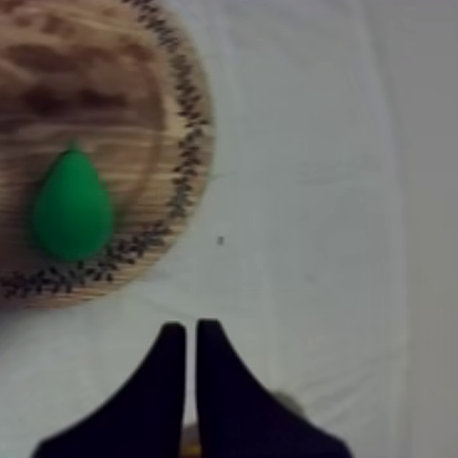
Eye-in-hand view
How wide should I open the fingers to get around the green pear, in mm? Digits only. 63
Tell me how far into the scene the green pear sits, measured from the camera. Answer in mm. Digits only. 326
